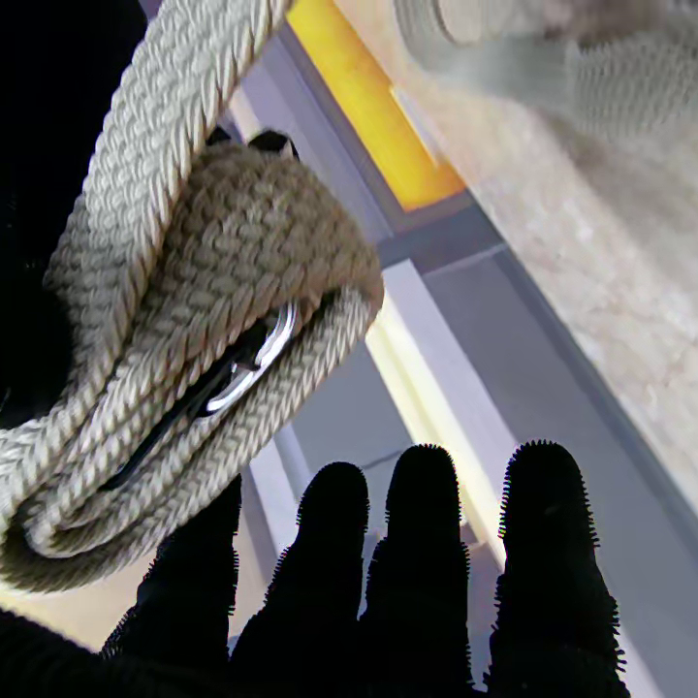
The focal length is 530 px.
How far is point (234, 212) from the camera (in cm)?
9.6
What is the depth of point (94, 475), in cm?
11.2
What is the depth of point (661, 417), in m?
0.35
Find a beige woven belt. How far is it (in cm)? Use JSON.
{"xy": [210, 243], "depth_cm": 9.6}
